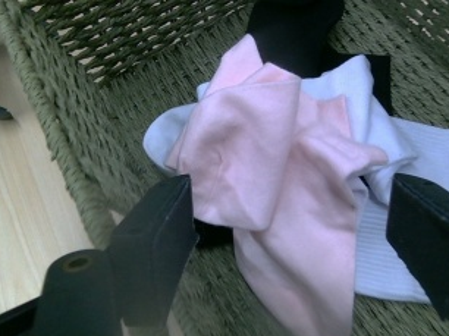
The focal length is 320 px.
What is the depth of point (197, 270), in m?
0.213
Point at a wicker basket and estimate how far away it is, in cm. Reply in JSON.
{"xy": [115, 57], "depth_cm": 25.0}
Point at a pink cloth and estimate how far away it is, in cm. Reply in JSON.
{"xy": [272, 157], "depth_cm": 17.1}
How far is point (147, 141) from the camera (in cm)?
20.7
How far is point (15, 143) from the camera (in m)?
0.268
